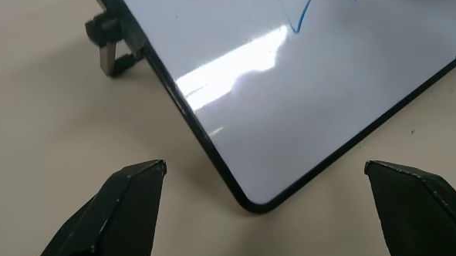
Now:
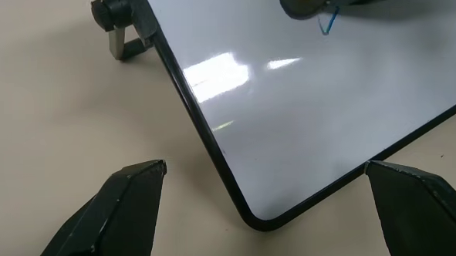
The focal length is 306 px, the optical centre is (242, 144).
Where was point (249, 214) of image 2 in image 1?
[245, 200]
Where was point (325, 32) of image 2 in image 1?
[296, 31]
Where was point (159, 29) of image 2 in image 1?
[148, 42]
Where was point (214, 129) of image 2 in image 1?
[205, 125]
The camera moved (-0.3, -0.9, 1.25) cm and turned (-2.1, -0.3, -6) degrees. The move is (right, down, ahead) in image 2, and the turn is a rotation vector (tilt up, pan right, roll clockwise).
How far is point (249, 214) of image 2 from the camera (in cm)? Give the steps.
Match in image 1: (245, 200)
Lens distortion: small
With the camera's turn undone = (245, 200) rotated by (2.1, 0.3, 6) degrees = (241, 189)
Disparity in y = 189 − 214 = -25 px
Pixels from centre = 189 − 144 = 45 px
Depth = (focal length × move down − pixels from centre × move ahead) ÷ disparity = (306 × (-0.9) − 45 × 1.25) ÷ (-25) = (-275.4 − 56.25) ÷ (-25) = -331.65 ÷ (-25) = 13.3 cm
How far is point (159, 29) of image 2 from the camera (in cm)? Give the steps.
Match in image 1: (148, 42)
Lens distortion: small
With the camera's turn undone = (148, 42) rotated by (2.1, 0.3, 6) degrees = (160, 20)
Disparity in y = 20 − 29 = -9 px, too small to triangulate
Estimated depth ≈ 12.2 cm
